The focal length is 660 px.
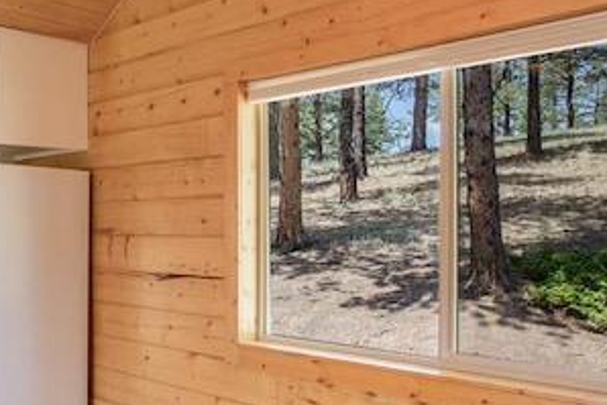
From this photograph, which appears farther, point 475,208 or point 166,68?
point 166,68

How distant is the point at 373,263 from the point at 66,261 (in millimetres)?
1744

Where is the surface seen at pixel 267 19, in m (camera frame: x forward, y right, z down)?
(2.92, -0.17, -0.80)

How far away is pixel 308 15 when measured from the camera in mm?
2781

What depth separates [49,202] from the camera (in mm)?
3418

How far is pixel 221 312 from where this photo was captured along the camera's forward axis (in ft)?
9.92

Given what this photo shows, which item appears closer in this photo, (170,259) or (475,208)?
(475,208)

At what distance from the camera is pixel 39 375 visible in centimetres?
335

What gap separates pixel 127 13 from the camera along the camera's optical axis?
3539 mm

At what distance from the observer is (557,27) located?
2.25m

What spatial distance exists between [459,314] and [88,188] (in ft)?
7.05

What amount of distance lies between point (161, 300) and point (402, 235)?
4.24 ft

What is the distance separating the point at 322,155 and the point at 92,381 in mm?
1900

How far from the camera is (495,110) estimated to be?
98.0 inches

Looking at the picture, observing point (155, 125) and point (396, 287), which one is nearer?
point (396, 287)

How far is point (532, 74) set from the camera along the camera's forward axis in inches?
95.1

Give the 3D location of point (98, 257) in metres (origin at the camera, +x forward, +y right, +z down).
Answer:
(3.62, -1.17, 0.31)

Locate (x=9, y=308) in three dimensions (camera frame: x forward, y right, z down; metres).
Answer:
(3.22, -1.53, 0.55)

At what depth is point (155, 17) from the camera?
3.38 meters

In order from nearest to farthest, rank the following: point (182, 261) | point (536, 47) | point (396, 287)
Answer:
point (536, 47)
point (396, 287)
point (182, 261)

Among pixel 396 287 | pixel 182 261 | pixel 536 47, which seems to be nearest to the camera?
pixel 536 47

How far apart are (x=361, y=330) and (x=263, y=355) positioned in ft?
1.42

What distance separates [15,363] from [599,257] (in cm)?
268
